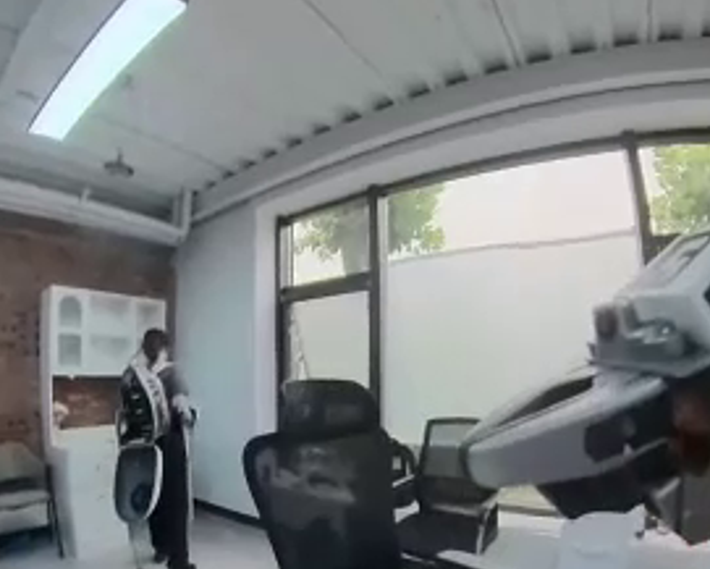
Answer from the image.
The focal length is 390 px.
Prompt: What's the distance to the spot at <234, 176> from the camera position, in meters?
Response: 3.401 meters

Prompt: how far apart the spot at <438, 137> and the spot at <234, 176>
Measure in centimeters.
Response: 175.5 centimeters

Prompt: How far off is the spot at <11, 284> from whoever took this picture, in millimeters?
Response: 2497 millimeters

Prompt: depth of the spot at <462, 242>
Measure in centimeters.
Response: 276.7 centimeters

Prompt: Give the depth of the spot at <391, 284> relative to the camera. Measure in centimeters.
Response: 298.7 centimeters

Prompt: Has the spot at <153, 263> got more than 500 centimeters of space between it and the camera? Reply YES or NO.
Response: NO

